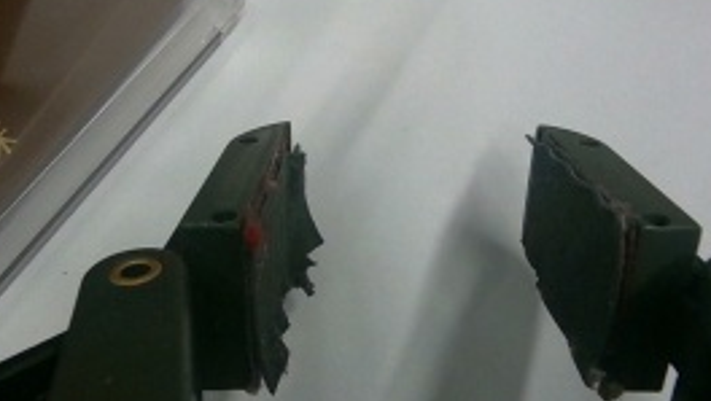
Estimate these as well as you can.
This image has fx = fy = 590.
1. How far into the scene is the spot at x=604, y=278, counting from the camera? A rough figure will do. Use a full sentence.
The spot at x=604, y=278 lies at roughly 72 mm from the camera.
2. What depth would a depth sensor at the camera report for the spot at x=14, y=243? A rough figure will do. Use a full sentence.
The spot at x=14, y=243 appears at a camera distance of 108 mm.
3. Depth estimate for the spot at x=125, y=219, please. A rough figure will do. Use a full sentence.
From the lens, the spot at x=125, y=219 is about 113 mm away.
